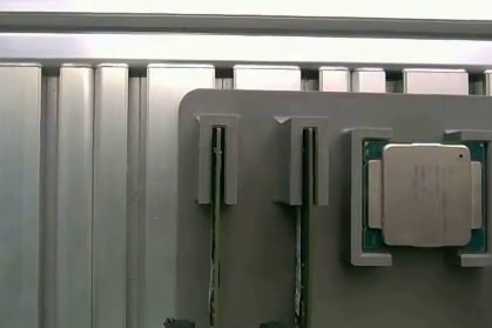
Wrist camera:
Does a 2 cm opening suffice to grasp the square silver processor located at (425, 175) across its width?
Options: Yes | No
No
